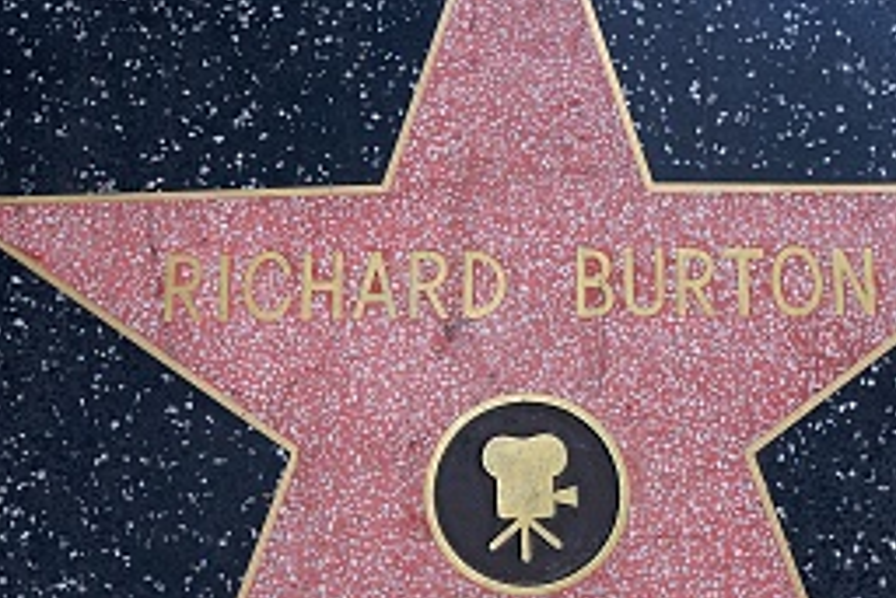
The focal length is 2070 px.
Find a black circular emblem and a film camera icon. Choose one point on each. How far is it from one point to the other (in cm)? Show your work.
Black circular emblem: at (526, 494), depth ≈ 157.2 cm
Film camera icon: at (526, 487), depth ≈ 157.3 cm
Offset in the image plane ≈ 0.5 cm
Depth offset = 157.3 - 157.2 = 0.1 cm
Total distance = √(offset in the image plane² + depth offset²) = √(0.5² + 0.1²) = 0.5 cm
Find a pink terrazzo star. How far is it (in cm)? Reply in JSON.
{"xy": [547, 337], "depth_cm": 159.8}
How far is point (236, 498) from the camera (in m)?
1.590
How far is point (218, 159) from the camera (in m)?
1.631
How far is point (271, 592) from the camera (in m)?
1.569
